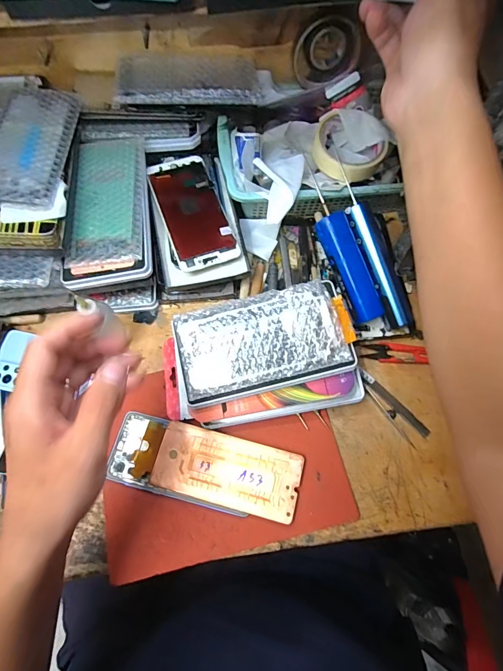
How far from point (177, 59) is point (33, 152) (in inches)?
8.12

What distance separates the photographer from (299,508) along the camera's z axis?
0.37 metres

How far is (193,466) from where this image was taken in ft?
1.24

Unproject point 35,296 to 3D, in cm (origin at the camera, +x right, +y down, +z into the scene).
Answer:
(-26.7, -4.8, 44.2)

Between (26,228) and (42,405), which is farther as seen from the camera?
(26,228)

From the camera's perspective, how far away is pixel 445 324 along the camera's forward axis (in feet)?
0.87

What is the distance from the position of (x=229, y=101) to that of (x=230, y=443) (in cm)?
38.9

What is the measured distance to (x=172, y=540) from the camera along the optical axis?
0.36 meters

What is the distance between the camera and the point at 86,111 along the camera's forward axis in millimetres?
428

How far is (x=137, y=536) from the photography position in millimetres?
363

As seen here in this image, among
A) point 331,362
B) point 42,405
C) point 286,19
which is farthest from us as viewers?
point 286,19

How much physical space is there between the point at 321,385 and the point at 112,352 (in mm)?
209

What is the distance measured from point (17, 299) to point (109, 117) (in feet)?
0.82

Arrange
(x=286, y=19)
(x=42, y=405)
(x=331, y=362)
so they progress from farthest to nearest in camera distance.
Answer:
(x=286, y=19)
(x=331, y=362)
(x=42, y=405)

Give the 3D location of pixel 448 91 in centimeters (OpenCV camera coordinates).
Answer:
(13.2, -16.3, 23.9)

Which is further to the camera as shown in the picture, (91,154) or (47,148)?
(91,154)

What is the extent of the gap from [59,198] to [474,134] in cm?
37.9

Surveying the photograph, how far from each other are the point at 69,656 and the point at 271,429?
38.4 cm

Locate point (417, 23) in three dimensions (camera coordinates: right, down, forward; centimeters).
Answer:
(11.5, -21.5, 24.8)

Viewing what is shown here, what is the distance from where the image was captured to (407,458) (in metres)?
0.39

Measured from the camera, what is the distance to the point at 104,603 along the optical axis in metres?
0.44

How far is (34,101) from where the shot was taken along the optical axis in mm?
410

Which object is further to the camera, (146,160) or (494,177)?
(146,160)
